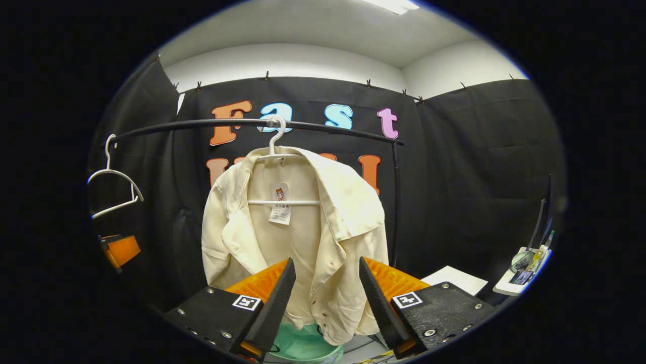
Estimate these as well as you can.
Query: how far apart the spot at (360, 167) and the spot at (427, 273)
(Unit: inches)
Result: It's about 51.8 in.
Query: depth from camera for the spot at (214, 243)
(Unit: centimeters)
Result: I'd estimate 27.5 cm.
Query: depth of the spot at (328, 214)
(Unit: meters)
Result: Depth: 0.263 m.
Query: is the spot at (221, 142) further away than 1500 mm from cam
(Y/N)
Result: N
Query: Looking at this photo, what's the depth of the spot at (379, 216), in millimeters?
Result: Around 242 mm.
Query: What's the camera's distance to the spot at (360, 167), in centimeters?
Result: I'd say 100.8 cm.
